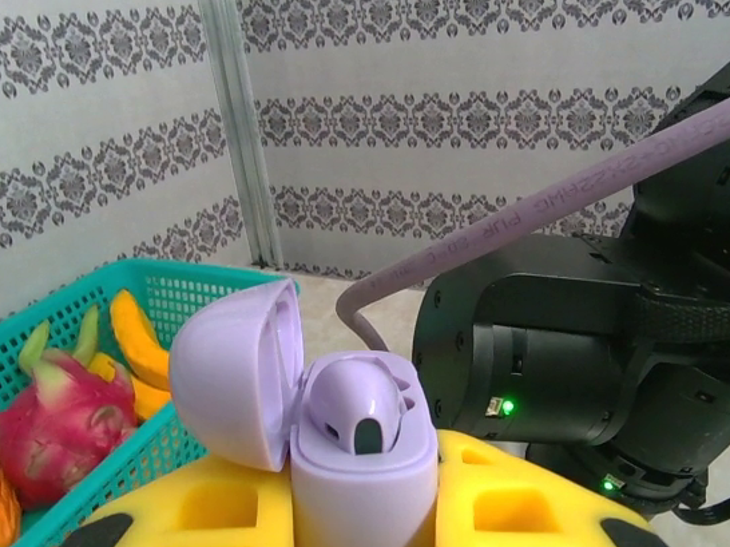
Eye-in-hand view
Q: what depth is the purple charging case at <330, 506> at
(in cm)
A: In this image, the depth of the purple charging case at <330, 506> is roughly 7 centimetres.
Q: Looking at this photo, is the point at <234, 104> farther from the camera than the point at <92, 312>? Answer yes or no.
A: yes
Q: 200 centimetres: is the point at <400, 226> farther than that from the camera? Answer yes or no.
A: no
Q: From the camera's point of view, is the point at <134, 155> more than 30 centimetres away? Answer yes or no.
A: yes
Q: For the point at <34, 244> and the point at <690, 111>, whose distance to the camera is larger?
A: As for the point at <34, 244> and the point at <690, 111>, the farther away is the point at <34, 244>.
Q: What's the depth to the point at <492, 316> in cm?
A: By my estimate, the point at <492, 316> is 16 centimetres from the camera.
Q: How far does the purple charging case at <330, 506> sit from the point at <400, 226> in cm?
A: Going straight from the point at <400, 226> to the purple charging case at <330, 506> covers 71 centimetres.
